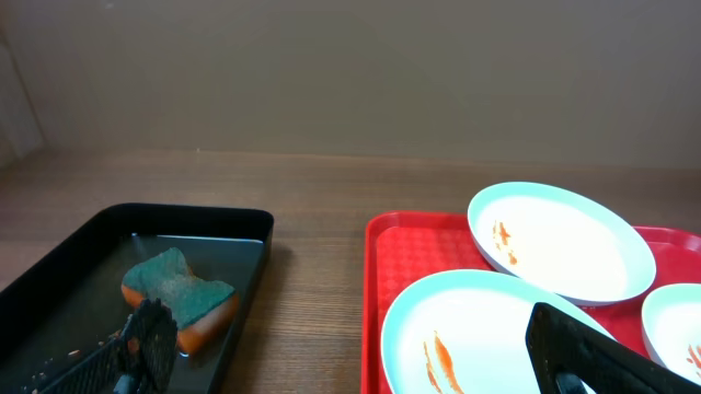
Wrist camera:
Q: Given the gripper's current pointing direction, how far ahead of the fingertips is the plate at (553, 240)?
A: About 27.5 centimeters, forward only.
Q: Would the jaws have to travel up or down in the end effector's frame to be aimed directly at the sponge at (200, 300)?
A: You'd move down.
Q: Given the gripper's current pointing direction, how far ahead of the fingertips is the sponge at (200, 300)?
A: About 14.2 centimeters, forward only.
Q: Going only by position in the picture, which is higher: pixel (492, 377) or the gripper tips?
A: In the picture, the gripper tips appear higher than pixel (492, 377).
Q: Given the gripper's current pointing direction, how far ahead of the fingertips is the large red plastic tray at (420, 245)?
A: About 26.5 centimeters, forward only.
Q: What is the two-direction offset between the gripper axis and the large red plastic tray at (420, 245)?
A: Go 7.7 centimeters right and 15.2 centimeters down.
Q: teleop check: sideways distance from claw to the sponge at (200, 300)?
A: It comes to 11.7 centimeters left.
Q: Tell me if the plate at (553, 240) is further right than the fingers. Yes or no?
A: Yes
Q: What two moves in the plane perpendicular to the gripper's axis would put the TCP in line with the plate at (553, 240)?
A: It's 23.4 centimeters right and 15.2 centimeters down in the gripper's frame.
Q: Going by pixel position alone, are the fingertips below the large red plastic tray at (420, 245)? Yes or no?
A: Yes.
